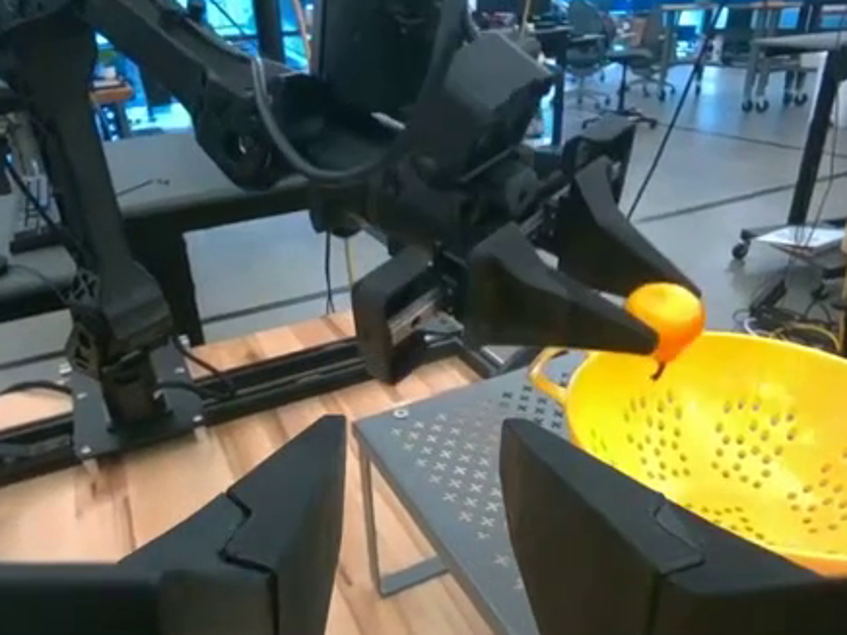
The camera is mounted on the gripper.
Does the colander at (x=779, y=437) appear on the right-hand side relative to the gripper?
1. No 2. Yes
2
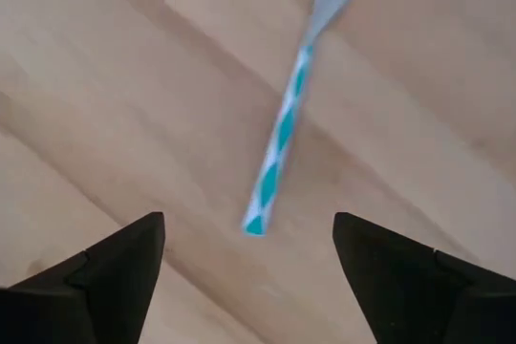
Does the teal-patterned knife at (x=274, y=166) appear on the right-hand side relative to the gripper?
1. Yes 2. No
1
